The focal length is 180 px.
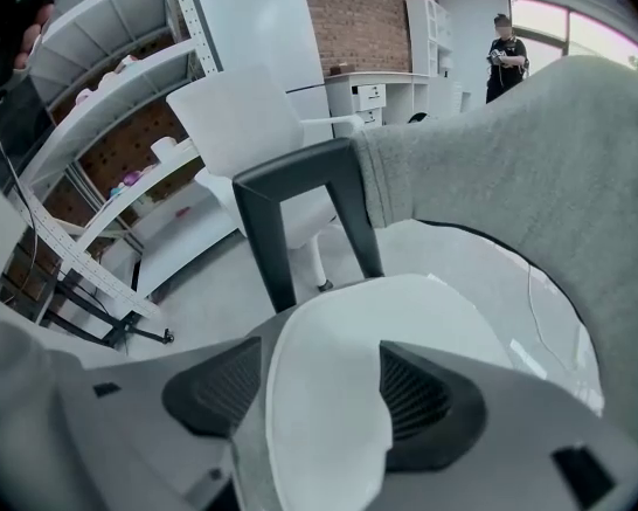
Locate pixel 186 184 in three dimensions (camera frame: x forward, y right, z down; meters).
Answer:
(1.054, -0.965, -0.521)

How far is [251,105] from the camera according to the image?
54.6cm

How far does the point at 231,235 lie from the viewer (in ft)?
3.450

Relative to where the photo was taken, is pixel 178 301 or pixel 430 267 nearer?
pixel 430 267

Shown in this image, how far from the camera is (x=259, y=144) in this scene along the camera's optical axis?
630 millimetres

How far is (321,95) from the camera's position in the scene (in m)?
0.765

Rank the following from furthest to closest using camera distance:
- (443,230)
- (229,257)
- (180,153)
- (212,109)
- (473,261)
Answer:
(229,257), (443,230), (473,261), (180,153), (212,109)

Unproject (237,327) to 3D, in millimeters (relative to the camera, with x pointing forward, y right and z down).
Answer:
(698, -356, 317)

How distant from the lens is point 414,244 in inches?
30.01

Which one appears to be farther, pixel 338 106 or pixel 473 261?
pixel 338 106

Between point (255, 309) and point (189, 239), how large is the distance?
619mm

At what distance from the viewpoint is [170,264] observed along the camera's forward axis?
82.7cm

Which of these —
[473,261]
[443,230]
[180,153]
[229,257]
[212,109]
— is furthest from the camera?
[229,257]

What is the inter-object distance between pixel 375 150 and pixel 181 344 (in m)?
1.053

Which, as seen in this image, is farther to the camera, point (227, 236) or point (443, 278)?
point (227, 236)

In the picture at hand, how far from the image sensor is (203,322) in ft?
2.419

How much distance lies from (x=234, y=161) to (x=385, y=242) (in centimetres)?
74.0

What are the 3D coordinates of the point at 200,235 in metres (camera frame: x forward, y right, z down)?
(0.912, -0.691, -0.117)

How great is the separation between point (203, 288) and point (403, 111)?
2.124 m

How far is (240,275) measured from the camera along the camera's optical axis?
0.863m

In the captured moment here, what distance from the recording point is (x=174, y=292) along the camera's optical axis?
87.6 centimetres

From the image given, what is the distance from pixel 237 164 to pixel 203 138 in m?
0.161

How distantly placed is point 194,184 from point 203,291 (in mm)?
822
